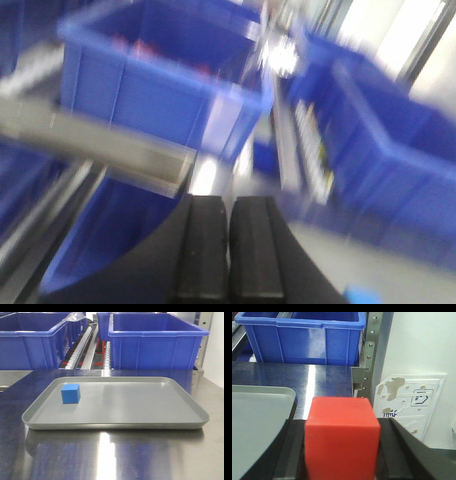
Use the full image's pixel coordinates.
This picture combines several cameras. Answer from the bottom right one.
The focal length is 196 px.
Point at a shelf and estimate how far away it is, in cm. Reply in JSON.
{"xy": [371, 350], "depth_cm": 74.0}
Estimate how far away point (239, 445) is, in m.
0.360
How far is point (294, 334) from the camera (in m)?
0.551
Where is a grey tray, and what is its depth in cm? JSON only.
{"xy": [247, 425], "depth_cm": 39.9}
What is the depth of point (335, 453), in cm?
8.6
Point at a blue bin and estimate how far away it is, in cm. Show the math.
Location: (304, 334)
Endpoints: (244, 328), (364, 328)
Apparent size = 364 - 244 = 120 px
Physical size ~ 32.6 cm
Distance = focal length * physical size / apparent size = 196 * 32.6 / 120 = 53.2 cm
